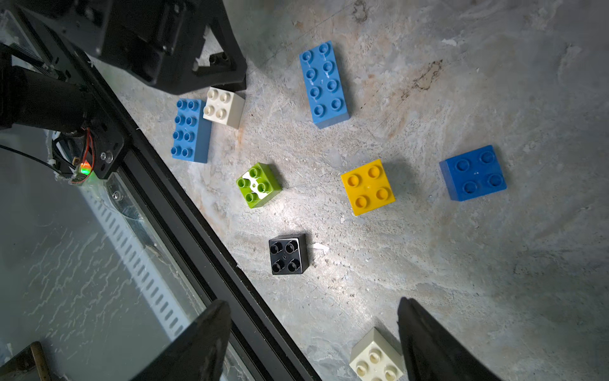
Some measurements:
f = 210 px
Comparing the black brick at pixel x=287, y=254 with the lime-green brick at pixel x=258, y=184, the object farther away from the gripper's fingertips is the lime-green brick.
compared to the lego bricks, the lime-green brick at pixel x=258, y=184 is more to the left in this shot.
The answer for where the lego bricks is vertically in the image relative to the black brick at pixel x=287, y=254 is up.
